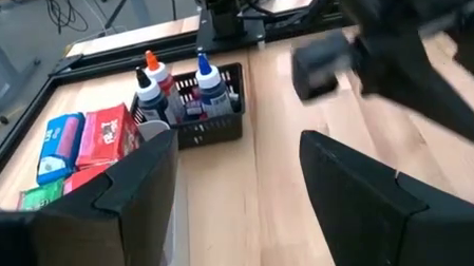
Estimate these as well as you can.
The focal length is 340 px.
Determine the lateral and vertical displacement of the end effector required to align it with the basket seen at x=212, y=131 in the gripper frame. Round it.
Left by 1 centimeter, down by 14 centimeters.

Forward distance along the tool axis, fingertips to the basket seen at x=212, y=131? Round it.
29 centimeters.

